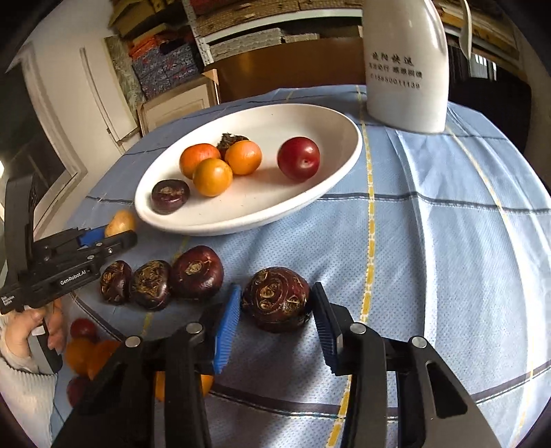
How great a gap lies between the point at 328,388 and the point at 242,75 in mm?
1227

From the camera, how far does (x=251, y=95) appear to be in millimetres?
953

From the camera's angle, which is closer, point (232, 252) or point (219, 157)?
point (232, 252)

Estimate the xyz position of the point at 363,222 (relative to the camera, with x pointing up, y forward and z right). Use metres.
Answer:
(0.010, 0.156, 0.068)

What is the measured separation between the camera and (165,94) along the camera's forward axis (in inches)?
37.91

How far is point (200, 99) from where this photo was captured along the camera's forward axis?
957 mm

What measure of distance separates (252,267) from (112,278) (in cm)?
13.4

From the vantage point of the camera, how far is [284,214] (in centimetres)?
14.0

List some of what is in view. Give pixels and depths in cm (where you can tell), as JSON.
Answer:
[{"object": "dark purple-brown fruit", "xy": [277, 298], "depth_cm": 11.1}, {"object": "tall white jug", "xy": [406, 65]}]

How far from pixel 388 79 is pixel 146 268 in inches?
13.87

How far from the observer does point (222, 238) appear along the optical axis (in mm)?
175

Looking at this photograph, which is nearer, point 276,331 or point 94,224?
point 276,331

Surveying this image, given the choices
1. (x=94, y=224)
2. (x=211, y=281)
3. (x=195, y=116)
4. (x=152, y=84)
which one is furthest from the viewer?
(x=152, y=84)

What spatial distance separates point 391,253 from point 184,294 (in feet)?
0.475

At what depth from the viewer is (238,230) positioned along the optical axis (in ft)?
0.467

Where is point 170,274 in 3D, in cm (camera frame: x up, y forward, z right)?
(-2.9, 14.0, -7.8)

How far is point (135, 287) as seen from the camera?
0.133 meters

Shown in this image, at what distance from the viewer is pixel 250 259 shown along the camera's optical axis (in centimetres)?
15.6
